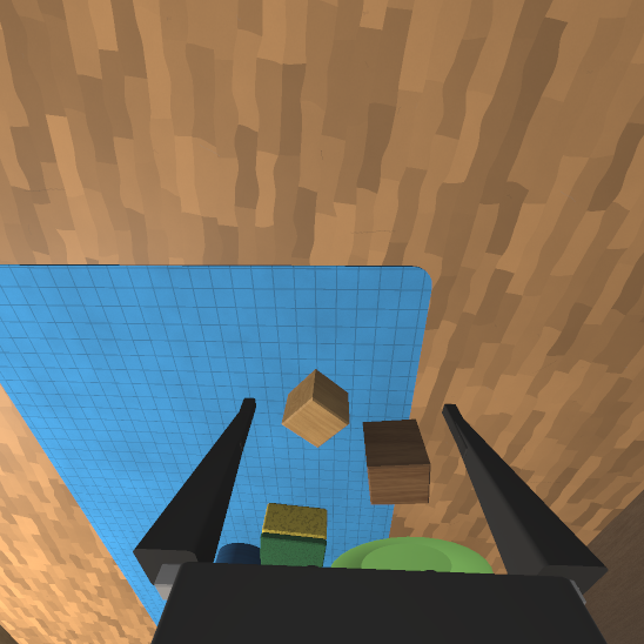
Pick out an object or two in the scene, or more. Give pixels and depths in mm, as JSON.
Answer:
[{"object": "sponge", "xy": [294, 535], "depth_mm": 282}, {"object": "block", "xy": [316, 409], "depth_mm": 198}]

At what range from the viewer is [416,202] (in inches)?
6.69

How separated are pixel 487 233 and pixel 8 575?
0.77 m

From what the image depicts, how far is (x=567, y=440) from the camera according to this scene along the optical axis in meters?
0.25

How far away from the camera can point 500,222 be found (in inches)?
6.81

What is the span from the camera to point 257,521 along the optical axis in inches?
12.79

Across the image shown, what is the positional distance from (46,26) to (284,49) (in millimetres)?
121

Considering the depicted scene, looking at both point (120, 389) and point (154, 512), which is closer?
point (120, 389)

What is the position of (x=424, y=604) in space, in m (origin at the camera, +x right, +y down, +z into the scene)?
(0.026, 0.072, 0.073)

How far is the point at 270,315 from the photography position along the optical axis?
20.6cm

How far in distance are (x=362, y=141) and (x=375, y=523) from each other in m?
0.36

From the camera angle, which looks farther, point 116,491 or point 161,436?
point 116,491

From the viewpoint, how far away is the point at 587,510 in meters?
0.29

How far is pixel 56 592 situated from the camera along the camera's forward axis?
1.465 feet

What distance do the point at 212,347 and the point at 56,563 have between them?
0.47m

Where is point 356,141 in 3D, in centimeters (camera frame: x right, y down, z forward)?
(1.9, -10.0, 15.7)

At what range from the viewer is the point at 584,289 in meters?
0.19

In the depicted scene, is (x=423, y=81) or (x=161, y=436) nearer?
(x=423, y=81)
